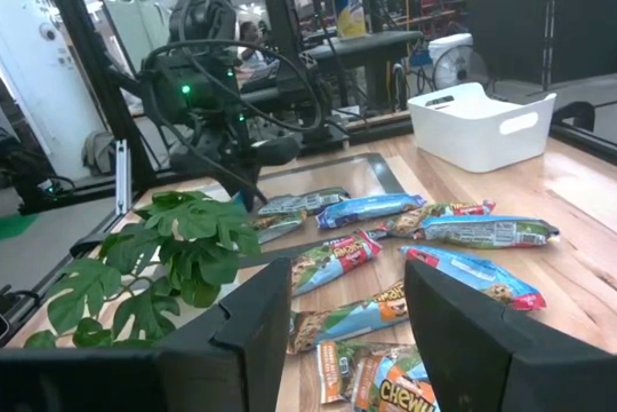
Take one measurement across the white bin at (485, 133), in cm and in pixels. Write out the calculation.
Physical size ≈ 19.5 cm
Edges: (411, 119), (546, 137)
Size in the image = √((546 − 411)² + (137 − 119)²) = 136 px
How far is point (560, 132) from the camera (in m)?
0.56
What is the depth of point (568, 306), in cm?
28.4
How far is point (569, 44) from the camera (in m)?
3.28
